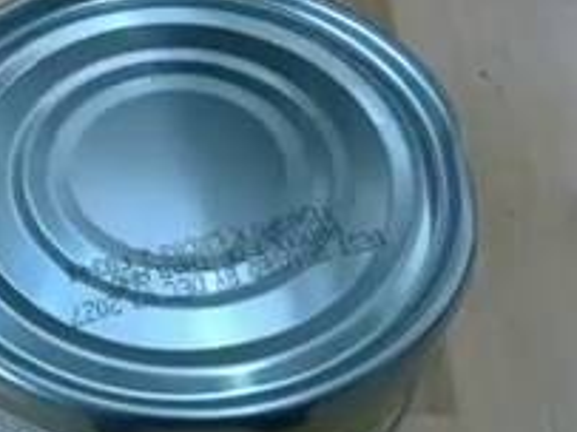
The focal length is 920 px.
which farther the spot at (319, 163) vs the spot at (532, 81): spot at (532, 81)
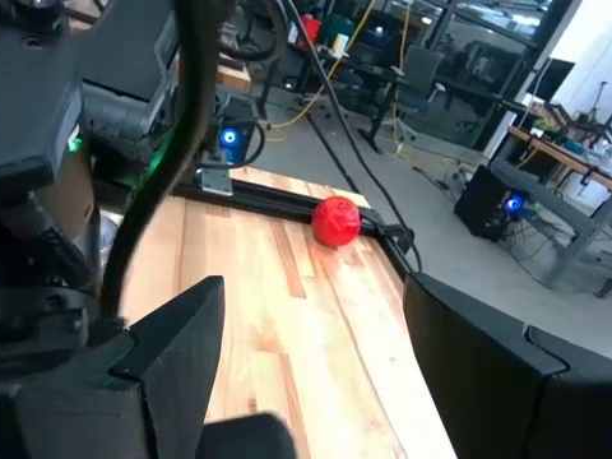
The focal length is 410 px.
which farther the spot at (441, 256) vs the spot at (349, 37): spot at (349, 37)
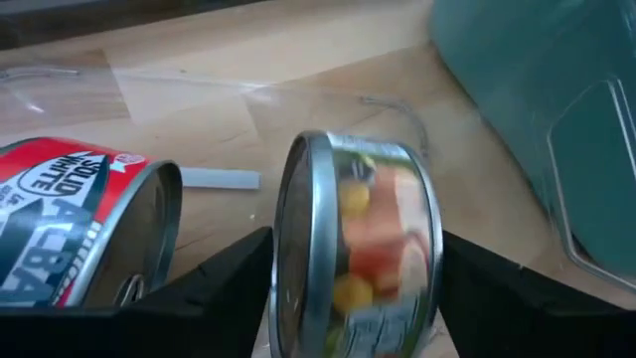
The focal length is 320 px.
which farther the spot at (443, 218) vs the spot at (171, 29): spot at (443, 218)
